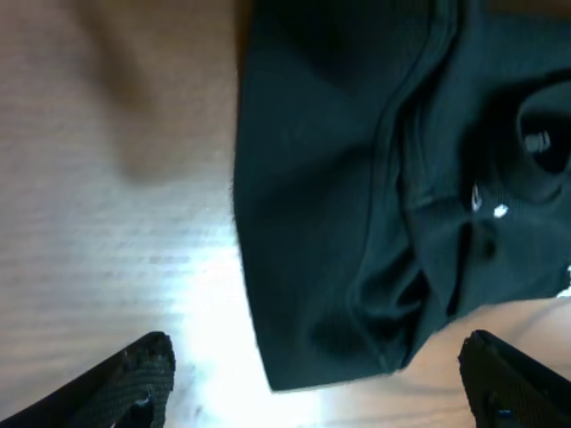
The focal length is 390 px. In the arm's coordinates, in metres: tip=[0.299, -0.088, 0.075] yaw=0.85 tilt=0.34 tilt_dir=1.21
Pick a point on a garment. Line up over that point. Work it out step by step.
Garment: pixel (465, 134)
Spot straight below the gripper: (255, 228)
Gap right in the image ≈ 0.093 m
Gap up in the image ≈ 0.041 m
Image right, in the arm's axes = (cos(yaw), sin(yaw)) = (cos(0.85), sin(0.85)) = (0.660, 0.751)
Image up, in the arm's axes = (-sin(yaw), cos(yaw)) = (-0.751, 0.660)
Move = gap right × image right + gap up × image up = 0.093 × (0.660, 0.751) + 0.041 × (-0.751, 0.660) = (0.031, 0.097) m
New position = tip + move = (0.299, -0.088) + (0.031, 0.097) = (0.330, 0.009) m
Length of the move = √(0.031² + 0.097²) = 0.102 m
Already lined up (within 0.02 m)? 0.102 ≥ 0.02, so no
